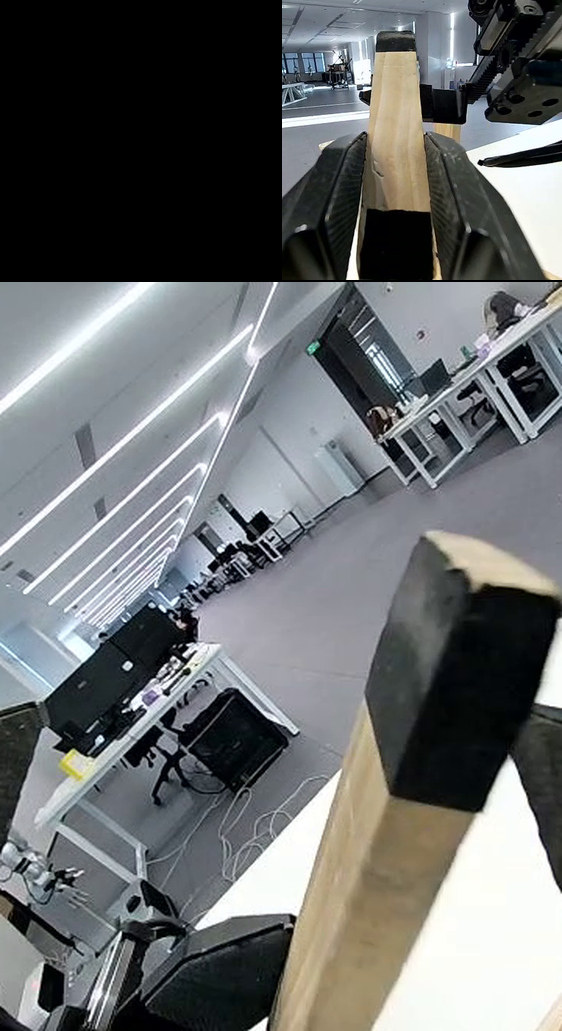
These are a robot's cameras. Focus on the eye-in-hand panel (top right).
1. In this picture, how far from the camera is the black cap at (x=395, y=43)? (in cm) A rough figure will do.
It's about 13 centimeters away.
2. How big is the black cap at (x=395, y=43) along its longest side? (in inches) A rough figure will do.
That's around 1 inch.
